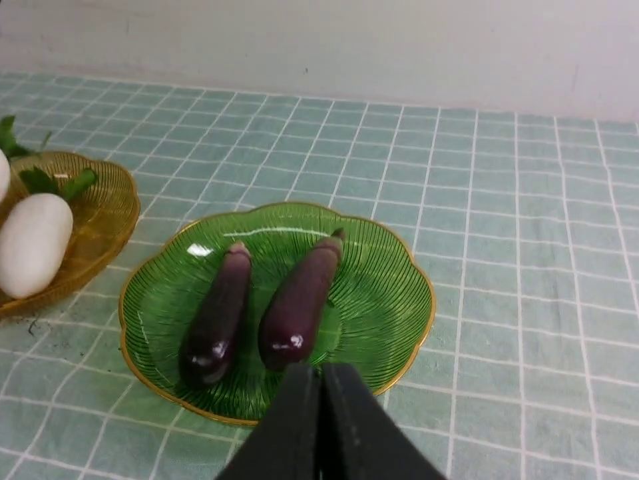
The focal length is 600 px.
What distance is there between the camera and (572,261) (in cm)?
57.6

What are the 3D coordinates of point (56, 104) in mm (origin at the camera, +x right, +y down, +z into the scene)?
(-381, -196, 870)

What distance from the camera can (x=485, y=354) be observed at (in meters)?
0.489

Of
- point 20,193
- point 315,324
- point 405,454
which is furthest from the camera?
point 20,193

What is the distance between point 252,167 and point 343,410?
2.112 ft

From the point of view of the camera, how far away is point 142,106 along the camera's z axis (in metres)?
0.860

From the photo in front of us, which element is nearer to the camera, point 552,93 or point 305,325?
point 305,325

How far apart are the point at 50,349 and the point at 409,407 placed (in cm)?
29.4

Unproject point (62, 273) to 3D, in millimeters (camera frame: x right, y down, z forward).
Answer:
(-242, 32, 561)

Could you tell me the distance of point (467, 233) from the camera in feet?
2.016

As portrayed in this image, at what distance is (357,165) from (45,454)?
0.456 metres

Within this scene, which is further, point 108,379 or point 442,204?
point 442,204

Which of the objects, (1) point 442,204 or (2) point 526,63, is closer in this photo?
(1) point 442,204

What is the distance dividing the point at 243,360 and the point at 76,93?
60.3cm

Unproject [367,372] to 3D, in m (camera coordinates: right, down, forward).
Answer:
(0.037, 0.103, 0.469)

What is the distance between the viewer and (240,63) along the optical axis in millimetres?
873

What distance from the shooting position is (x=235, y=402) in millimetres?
451

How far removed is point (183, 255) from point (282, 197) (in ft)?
0.536

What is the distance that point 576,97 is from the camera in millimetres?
788

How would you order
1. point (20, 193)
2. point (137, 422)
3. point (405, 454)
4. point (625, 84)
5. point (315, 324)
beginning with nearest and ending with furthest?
point (405, 454) → point (137, 422) → point (315, 324) → point (20, 193) → point (625, 84)

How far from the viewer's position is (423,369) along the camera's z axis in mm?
477

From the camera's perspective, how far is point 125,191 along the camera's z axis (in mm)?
616

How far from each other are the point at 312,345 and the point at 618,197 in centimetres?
39.4
